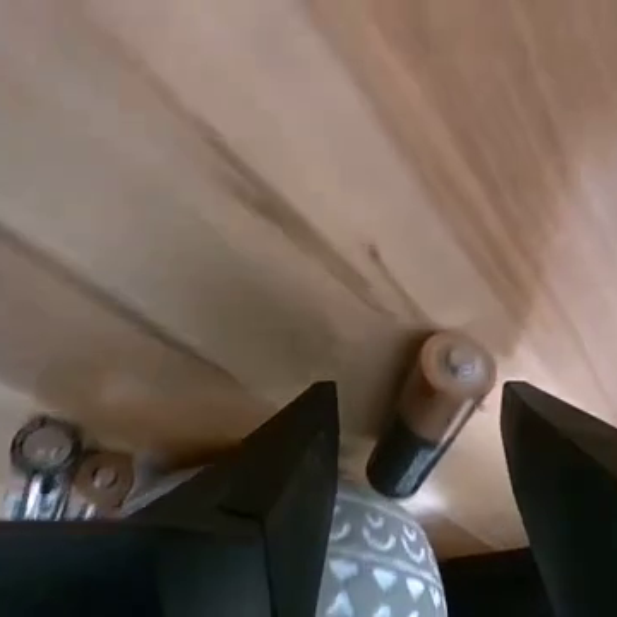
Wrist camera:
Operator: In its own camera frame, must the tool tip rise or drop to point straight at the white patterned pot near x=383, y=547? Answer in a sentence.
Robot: For pointing at the white patterned pot near x=383, y=547, the required shift in the wrist image is down.
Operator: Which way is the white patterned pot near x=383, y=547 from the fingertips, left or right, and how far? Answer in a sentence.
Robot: The left/right gap between the gripper fingers and the white patterned pot near x=383, y=547 measures 9 mm left.
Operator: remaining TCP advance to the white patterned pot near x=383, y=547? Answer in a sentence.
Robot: Measured along the approach axis, the fingertips are short of the white patterned pot near x=383, y=547 by 6 mm.
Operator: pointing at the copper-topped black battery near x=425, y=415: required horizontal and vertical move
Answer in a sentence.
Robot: Along its own axes, the gripper should go toward the copper-topped black battery near x=425, y=415 by 1 mm left and 0 mm down.
